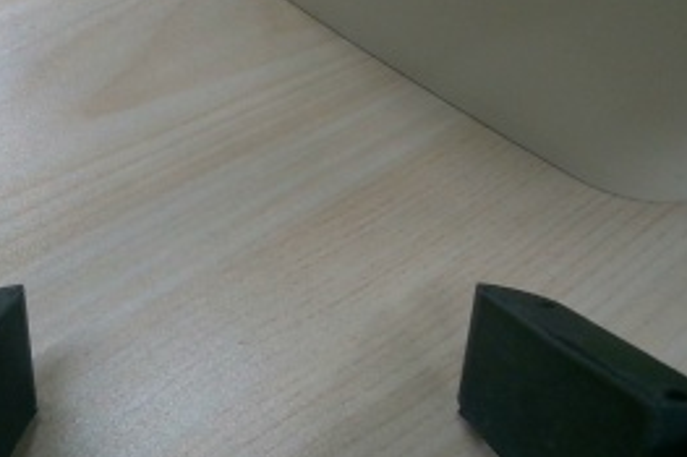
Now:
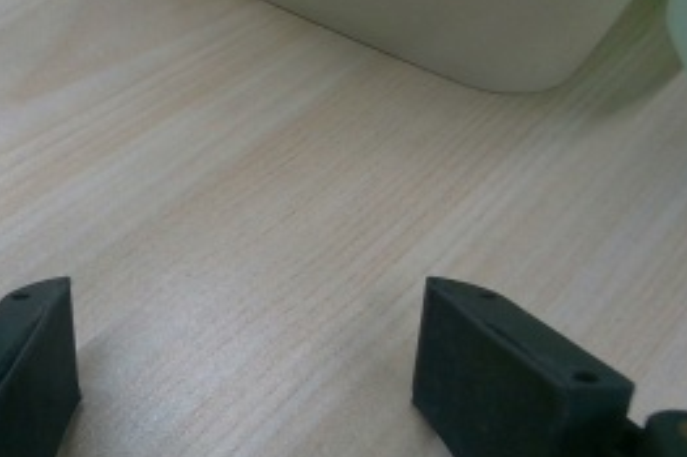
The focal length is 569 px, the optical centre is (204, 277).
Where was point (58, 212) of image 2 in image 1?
[112, 248]
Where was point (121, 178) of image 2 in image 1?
[183, 219]
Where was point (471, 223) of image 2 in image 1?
hidden
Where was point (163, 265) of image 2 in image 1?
[215, 325]
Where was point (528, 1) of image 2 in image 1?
[686, 80]
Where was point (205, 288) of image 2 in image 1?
[257, 359]
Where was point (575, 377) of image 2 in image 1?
on the gripper
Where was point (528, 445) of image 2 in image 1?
on the gripper
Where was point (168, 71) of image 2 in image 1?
[250, 102]
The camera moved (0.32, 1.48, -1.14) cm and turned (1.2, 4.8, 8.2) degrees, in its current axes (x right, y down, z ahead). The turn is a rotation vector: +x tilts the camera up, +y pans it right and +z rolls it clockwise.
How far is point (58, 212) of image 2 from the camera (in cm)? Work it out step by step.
Same point in image 1: (112, 248)
Lens distortion: small
With the camera's turn undone = (112, 248) rotated by (-1.2, -4.8, -8.2) degrees = (60, 277)
Shift in y = 277 - 212 = 65 px
Pixels from centre = 277 - 277 = 0 px
Depth = (focal length * move down - pixels from centre * move ahead) / shift = (569 * 1.48 - 0 * (-1.14)) / 65 = (842.12 - 0) / 65 = 842.12 / 65 = 13.0 cm
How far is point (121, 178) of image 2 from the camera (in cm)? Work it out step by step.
Same point in image 1: (183, 219)
Lens distortion: small
With the camera's turn undone = (183, 219) rotated by (-1.2, -4.8, -8.2) degrees = (128, 238)
Shift in y = 238 - 178 = 60 px
Pixels from centre = 238 - 277 = -39 px
Depth = (focal length * move down - pixels from centre * move ahead) / shift = (569 * 1.48 - (-39) * (-1.14)) / 60 = (842.12 - 44.46) / 60 = 797.66 / 60 = 13.3 cm
